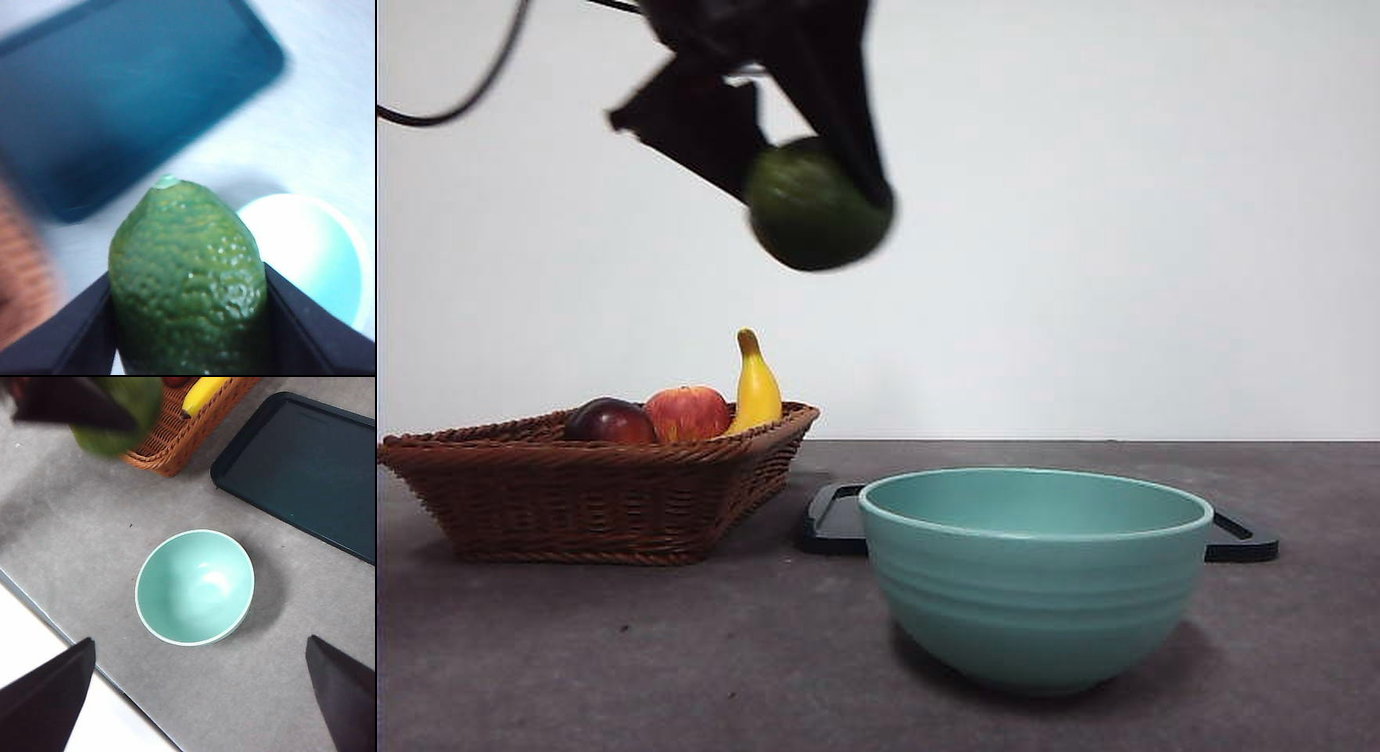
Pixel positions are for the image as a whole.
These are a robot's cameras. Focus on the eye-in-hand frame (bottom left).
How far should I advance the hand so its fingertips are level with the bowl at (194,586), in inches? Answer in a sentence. Counting only the direction the gripper points, the bowl at (194,586) is ahead of the jaw tips by 10.0 in.
